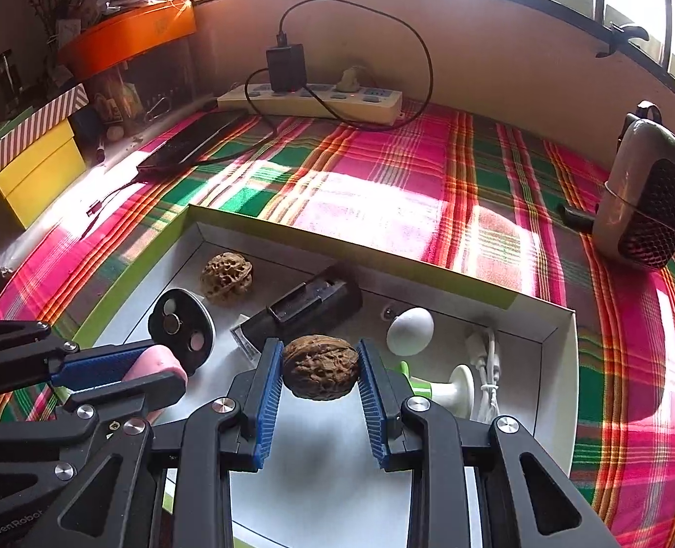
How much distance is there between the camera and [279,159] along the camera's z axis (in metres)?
0.274

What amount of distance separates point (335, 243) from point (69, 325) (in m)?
0.209

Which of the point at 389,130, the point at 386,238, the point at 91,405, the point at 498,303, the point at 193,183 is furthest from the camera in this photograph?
the point at 389,130

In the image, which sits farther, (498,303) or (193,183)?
(193,183)

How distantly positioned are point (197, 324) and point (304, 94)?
327 mm

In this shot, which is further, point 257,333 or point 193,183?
point 193,183

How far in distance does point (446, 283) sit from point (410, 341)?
0.115 ft

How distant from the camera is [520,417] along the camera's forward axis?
0.122 meters

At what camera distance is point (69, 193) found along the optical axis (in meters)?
0.284

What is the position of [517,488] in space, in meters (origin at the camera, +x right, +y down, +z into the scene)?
(0.042, 0.048, 0.046)

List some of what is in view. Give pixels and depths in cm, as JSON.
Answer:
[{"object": "brown walnut", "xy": [319, 373], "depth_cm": 10.4}, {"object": "black case", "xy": [314, 304], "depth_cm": 14.5}, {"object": "black disc", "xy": [181, 331], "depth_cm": 13.8}]

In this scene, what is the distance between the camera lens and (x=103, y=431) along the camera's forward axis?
7.3cm

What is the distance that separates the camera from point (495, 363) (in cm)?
12.8

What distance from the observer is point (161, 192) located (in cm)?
25.2

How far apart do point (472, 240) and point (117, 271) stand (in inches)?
10.70

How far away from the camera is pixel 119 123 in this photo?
366 millimetres

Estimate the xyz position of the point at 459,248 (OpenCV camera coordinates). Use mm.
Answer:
(85, -18, 198)

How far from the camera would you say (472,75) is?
0.329m
